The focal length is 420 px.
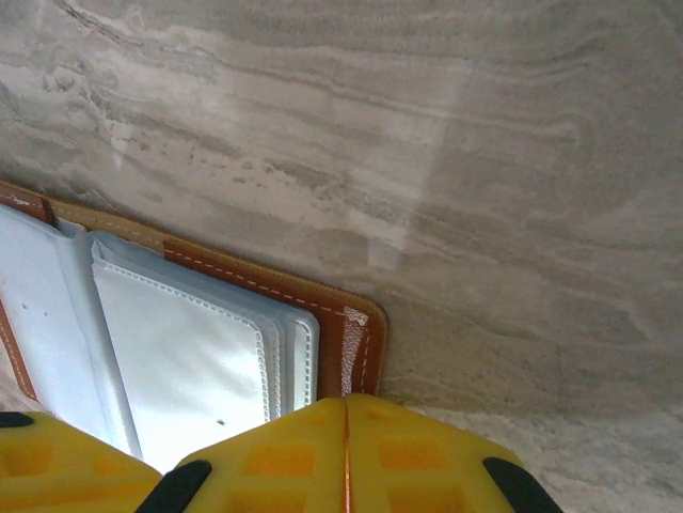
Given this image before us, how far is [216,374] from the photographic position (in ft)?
0.338

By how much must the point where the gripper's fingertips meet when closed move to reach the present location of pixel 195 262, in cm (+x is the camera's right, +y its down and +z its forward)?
(-3.7, -3.4, 0.7)

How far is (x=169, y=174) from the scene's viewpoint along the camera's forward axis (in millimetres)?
96

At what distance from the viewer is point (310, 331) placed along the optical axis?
87mm

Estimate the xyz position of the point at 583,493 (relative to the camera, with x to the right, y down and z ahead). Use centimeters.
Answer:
(4.5, 4.4, 7.7)

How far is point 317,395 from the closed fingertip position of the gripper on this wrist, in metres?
0.008

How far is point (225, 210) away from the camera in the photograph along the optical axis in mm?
91

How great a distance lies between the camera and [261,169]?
0.082m

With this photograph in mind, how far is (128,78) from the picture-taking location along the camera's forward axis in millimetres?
89

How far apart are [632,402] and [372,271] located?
47 millimetres

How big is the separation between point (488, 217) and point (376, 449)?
1.62 inches

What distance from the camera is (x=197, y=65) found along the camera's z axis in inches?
3.13

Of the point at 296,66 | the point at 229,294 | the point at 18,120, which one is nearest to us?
the point at 296,66

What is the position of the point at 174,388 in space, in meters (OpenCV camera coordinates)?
(-0.048, 0.037, 0.118)

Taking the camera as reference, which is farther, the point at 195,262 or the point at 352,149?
the point at 195,262

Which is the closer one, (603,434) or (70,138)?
(603,434)

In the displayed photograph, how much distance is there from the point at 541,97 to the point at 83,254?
119 mm

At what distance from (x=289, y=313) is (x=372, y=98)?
46mm

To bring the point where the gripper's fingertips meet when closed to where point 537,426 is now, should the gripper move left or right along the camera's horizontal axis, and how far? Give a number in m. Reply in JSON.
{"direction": "right", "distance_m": 0.035}

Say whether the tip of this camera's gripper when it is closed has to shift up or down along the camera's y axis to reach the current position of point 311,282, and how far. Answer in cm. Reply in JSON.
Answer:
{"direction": "up", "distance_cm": 3.0}

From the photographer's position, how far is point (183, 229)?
3.97 inches

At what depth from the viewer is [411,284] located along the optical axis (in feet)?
0.252

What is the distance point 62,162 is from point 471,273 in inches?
4.42

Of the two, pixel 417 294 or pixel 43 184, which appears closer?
pixel 417 294

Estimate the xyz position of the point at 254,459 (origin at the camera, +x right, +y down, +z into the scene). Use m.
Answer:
(-0.014, 0.033, 0.067)

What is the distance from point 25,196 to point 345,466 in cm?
12.5

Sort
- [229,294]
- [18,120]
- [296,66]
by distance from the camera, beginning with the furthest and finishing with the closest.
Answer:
[18,120], [229,294], [296,66]
